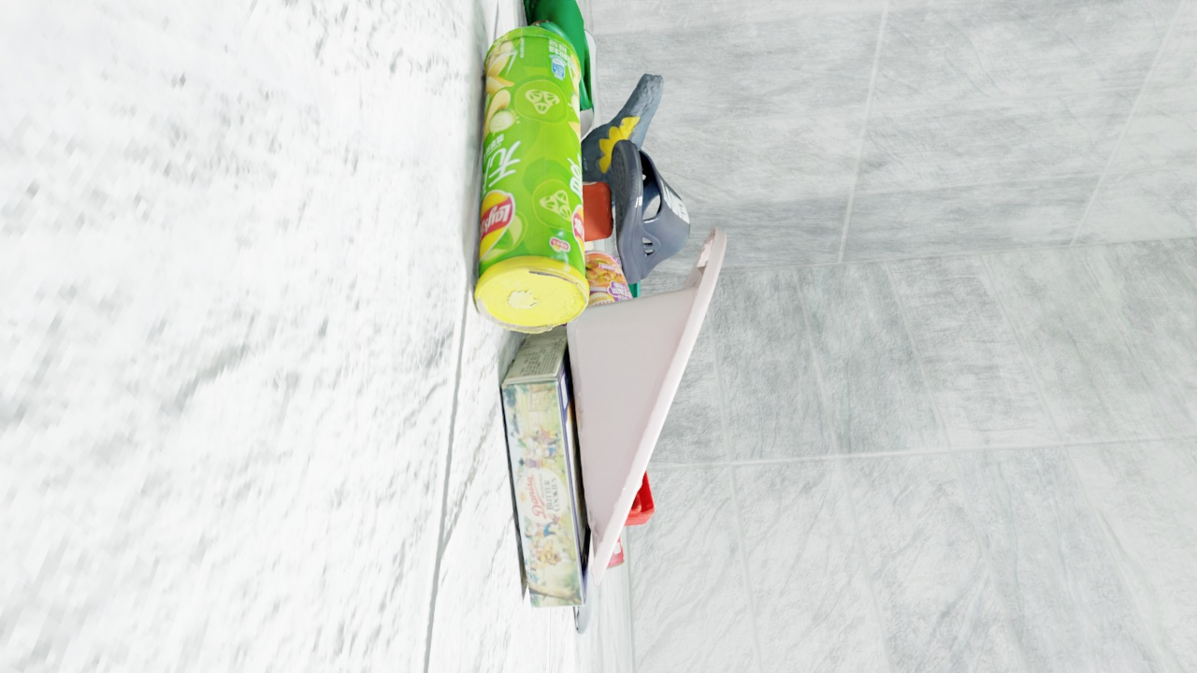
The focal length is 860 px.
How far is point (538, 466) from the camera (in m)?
0.682
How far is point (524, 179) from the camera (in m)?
0.549
